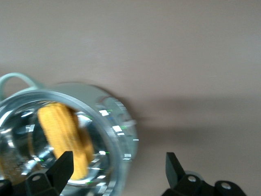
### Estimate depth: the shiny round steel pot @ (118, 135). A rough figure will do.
24 centimetres

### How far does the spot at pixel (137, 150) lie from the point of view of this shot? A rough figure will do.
36 centimetres

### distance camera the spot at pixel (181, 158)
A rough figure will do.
36 centimetres

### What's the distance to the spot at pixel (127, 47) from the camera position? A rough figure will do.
33 centimetres

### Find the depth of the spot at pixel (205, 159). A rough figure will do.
35 centimetres

